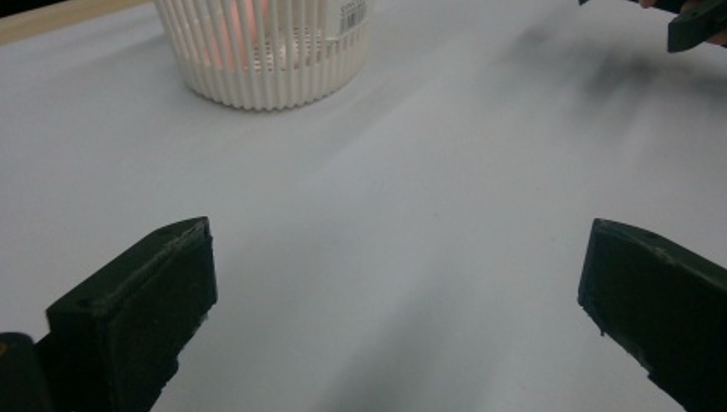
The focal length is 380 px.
**how far away is the basket @ (265, 71) from the camera in this shot
(Unit: millimetres)**
About 229 mm.

**What distance is pixel (424, 130) from the camera at, in millimetres?**
267 mm or so.

**Estimate the distance from the camera to pixel (243, 47). (Unit: millimetres)**
I'd say 218 mm.

